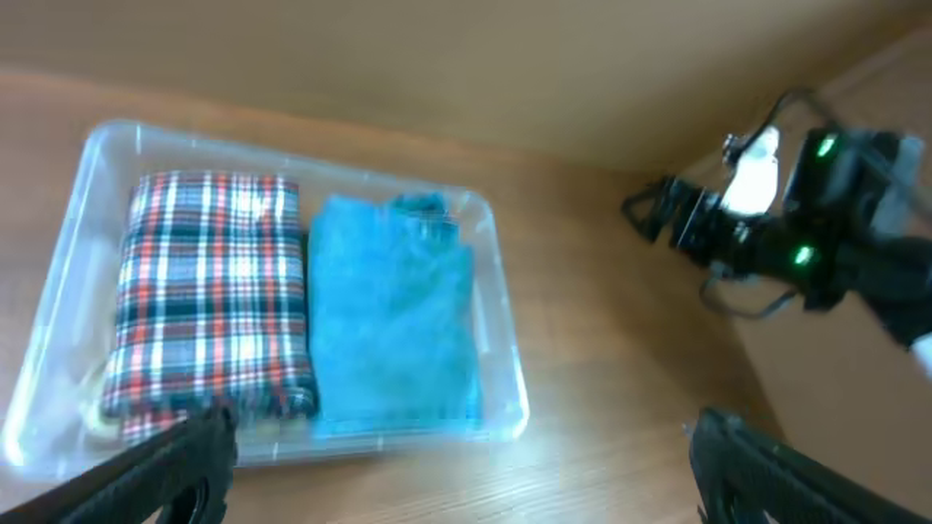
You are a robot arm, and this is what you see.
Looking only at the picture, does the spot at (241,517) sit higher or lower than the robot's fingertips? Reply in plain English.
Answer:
The spot at (241,517) is lower in the picture.
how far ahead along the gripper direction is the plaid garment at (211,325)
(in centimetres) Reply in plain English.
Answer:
Depth-wise, along the approach, the plaid garment at (211,325) lies in front of the fingers by 24.3 centimetres.
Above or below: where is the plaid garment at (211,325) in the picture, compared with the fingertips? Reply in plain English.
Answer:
In the picture, the plaid garment at (211,325) is above the fingertips.
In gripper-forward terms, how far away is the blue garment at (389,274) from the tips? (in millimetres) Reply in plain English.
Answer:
The axial distance from the jaws to the blue garment at (389,274) is 345 millimetres.
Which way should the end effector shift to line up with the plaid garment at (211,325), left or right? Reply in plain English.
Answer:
The plaid garment at (211,325) lies to the gripper's left.
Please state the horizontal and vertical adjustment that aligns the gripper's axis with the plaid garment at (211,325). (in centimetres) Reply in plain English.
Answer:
Aligning the claw with the plaid garment at (211,325) in the end effector's frame takes 20.4 centimetres left and 13.7 centimetres down.
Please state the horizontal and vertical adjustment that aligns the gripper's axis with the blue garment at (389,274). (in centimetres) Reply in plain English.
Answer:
To line the gripper up with the blue garment at (389,274) in its own frame, it should move 7.7 centimetres left and 14.5 centimetres down.
